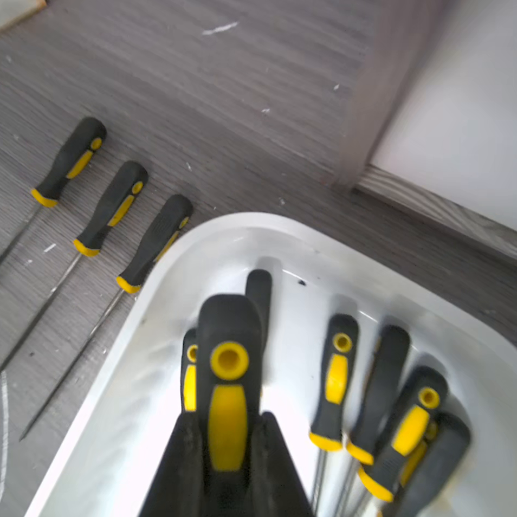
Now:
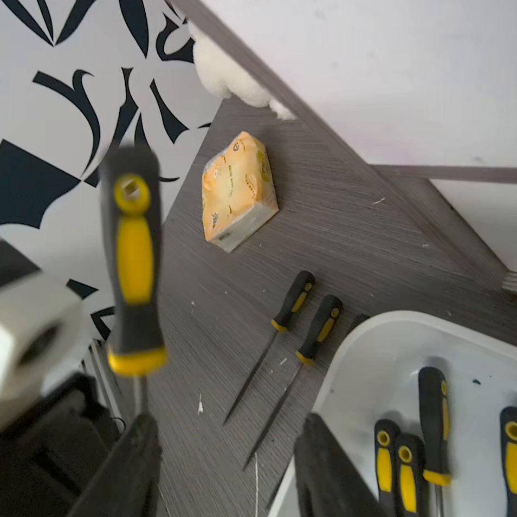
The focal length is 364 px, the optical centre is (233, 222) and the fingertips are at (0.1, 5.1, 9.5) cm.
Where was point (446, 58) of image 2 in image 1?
out of view
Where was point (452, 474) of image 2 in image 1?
[265, 381]
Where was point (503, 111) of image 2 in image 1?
out of view
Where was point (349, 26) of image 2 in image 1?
out of view
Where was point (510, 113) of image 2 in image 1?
out of view
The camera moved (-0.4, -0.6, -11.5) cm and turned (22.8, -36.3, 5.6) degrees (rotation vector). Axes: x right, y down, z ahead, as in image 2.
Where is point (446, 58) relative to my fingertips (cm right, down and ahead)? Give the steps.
Same point in image 1: out of view, so can't triangulate
Depth by eye ≈ 7.9 cm
Right of the camera ≈ 4.6 cm
Down from the camera ≈ -3.3 cm
Offset = (right, down, depth) - fingertips = (4.6, -3.3, 7.9) - (0.1, 5.1, 9.5) = (4.5, -8.4, -1.6) cm
Between the fingers? no
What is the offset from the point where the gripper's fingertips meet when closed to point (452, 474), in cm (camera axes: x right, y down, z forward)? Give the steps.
Same point in image 1: (265, 381)
Lens distortion: small
With the camera's turn undone = (265, 381) rotated by (-22.8, 36.3, -5.6) degrees = (694, 729)
Disparity in y = 729 - 474 = 255 px
Pixels from centre = 729 - 222 = 507 px
Depth = (focal length · move down - pixels from centre · move ahead) / disparity = (364 · (-0.6) - 507 · (-11.5)) / 255 = (-218.4 - (-5830.5)) / 255 = 5612.1 / 255 = 22.0 cm
Right of the camera ≈ 13.3 cm
Down from the camera ≈ 14.2 cm
Offset = (right, down, depth) - fingertips = (13.3, 14.2, 22.0) - (0.1, 5.1, 9.5) = (13.2, 9.1, 12.5) cm
Between the fingers? no
